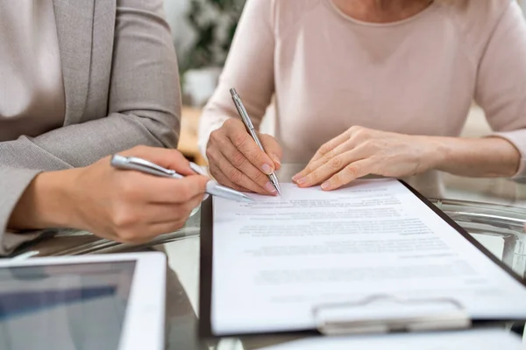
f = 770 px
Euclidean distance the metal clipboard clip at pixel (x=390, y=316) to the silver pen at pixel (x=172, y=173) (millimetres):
229
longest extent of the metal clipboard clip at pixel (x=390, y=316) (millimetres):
117
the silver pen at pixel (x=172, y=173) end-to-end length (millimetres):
128
